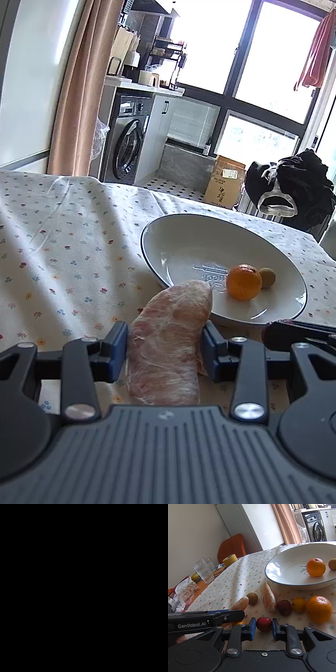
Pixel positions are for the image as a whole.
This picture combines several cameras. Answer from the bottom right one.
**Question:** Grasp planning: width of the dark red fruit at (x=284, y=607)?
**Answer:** 2.3 centimeters

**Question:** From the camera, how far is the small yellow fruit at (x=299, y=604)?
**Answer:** 16.1 centimeters

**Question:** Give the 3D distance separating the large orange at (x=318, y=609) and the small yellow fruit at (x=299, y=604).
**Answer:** 3.9 centimeters

